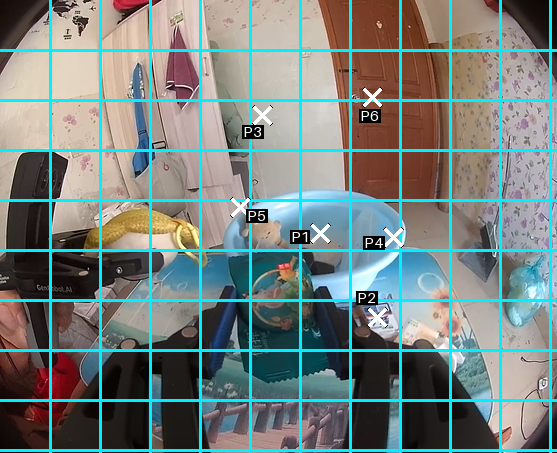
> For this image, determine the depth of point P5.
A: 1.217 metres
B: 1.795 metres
A: 1.217 metres
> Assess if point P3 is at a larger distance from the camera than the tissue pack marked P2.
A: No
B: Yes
B: Yes
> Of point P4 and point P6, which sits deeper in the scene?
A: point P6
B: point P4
A: point P6
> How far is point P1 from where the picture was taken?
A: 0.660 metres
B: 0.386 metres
B: 0.386 metres
